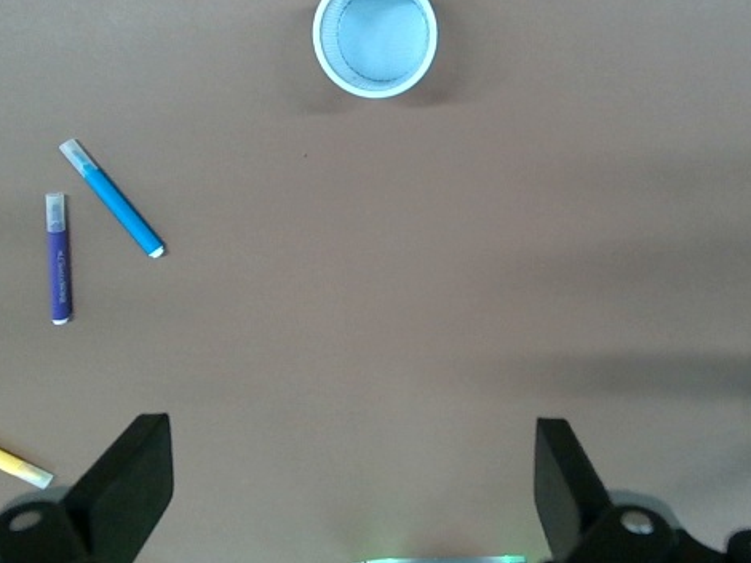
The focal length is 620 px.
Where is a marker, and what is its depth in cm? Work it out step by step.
Position in the image: (101, 184)
Edges: (65, 143), (160, 255)
Span in the image = sqrt((160 - 65)^2 + (255 - 143)^2) = 147 px
Physical span: about 13.5 cm
Distance from the camera = focal length * physical span / span in the image = 620 * 13.5 / 147 = 56.9 cm
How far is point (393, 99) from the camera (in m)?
0.555
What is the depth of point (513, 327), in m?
0.608
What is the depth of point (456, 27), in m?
0.537
